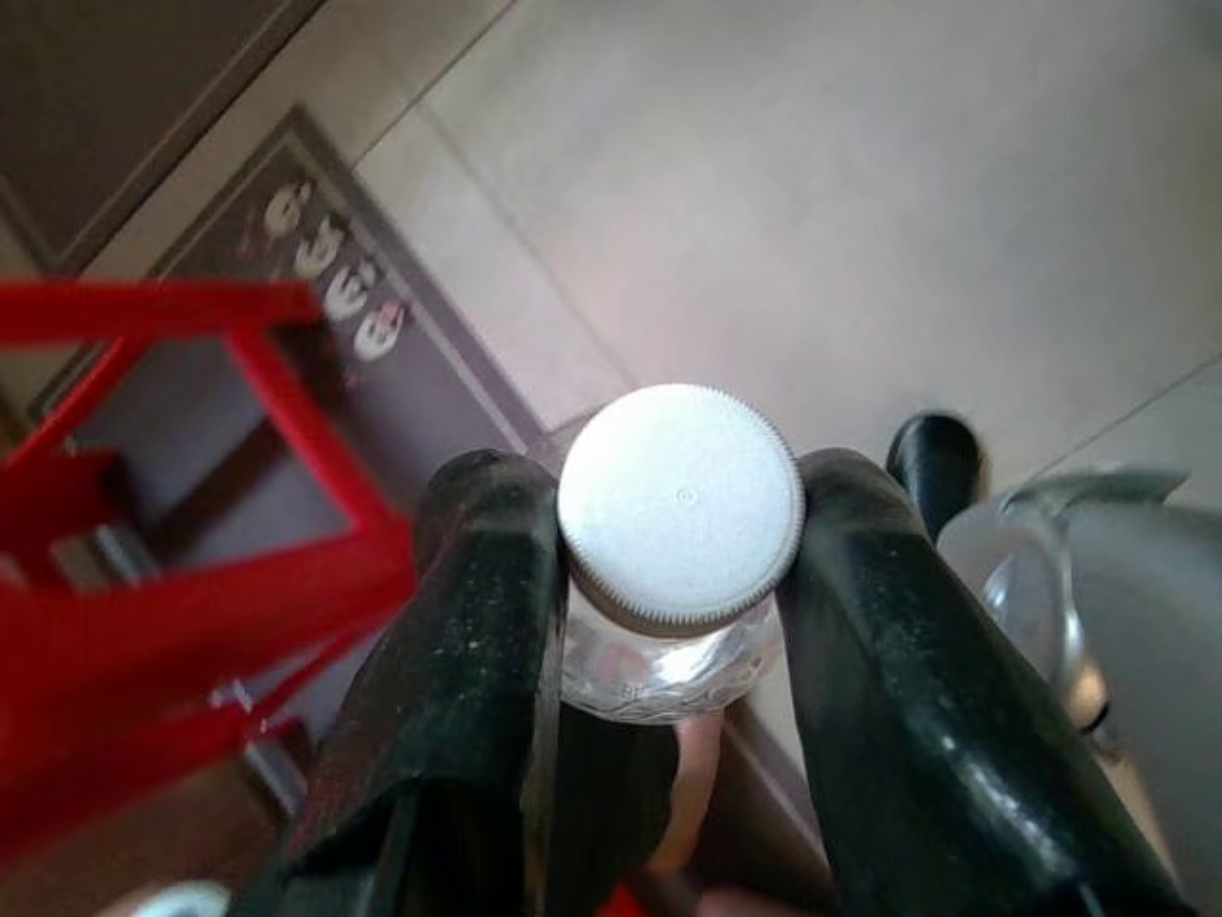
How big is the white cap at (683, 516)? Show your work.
Actual span: about 2.8 cm
Edge pixels: (649, 389), (714, 629)
Apparent span = sqrt((714 - 649)^2 + (629 - 389)^2) = 249 px
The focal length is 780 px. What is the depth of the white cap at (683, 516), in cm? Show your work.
Distance = focal length * actual span / apparent span = 780 * 2.8 / 249 = 8.8 cm
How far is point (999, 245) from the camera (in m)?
0.60
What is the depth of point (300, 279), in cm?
77.7
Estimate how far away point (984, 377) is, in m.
0.61
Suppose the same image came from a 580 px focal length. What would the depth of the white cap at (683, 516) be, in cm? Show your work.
Distance = focal length * actual span / apparent span = 580 * 2.8 / 249 = 6.5 cm
